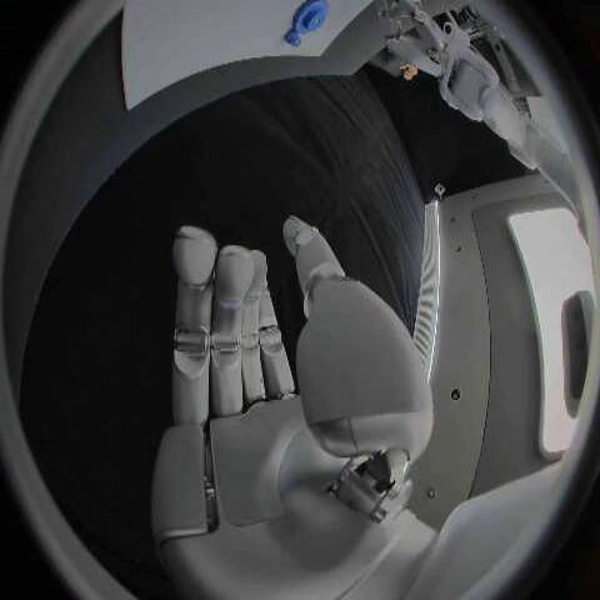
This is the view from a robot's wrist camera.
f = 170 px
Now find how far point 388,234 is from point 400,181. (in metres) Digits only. 0.82
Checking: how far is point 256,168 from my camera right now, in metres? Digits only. 0.60
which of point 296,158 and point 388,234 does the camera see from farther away point 388,234
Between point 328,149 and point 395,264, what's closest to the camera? point 328,149
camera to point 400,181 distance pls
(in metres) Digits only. 1.55
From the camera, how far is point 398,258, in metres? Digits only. 1.39
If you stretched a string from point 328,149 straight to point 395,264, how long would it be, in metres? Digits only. 0.99
